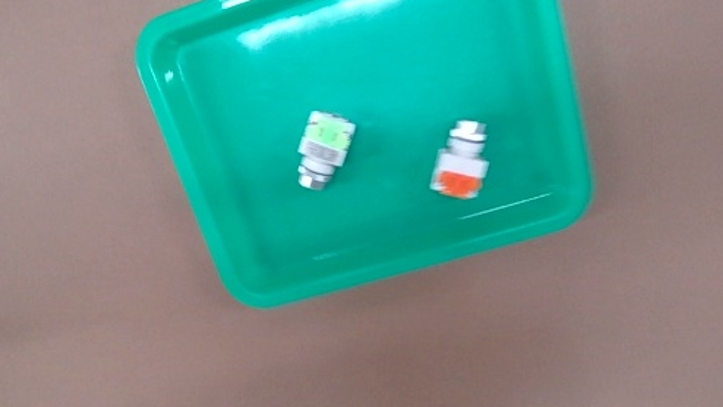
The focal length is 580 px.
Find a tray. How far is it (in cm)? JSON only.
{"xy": [235, 62], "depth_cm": 48.5}
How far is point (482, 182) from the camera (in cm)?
50.8
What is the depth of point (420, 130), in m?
0.496
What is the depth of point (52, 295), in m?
0.564
